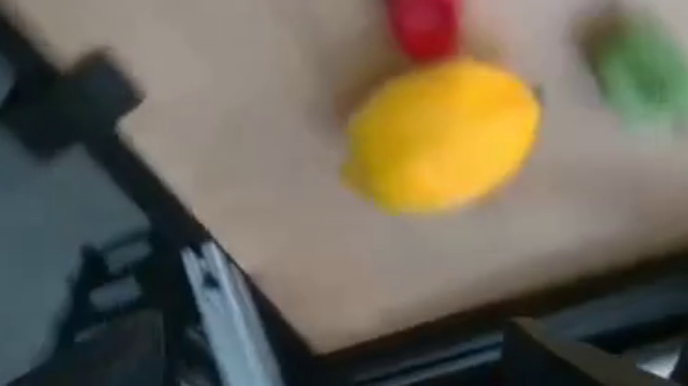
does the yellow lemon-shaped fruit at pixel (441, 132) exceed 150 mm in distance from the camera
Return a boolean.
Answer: True
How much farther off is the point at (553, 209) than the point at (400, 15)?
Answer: 88 mm.
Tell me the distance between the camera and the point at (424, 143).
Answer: 196 mm.
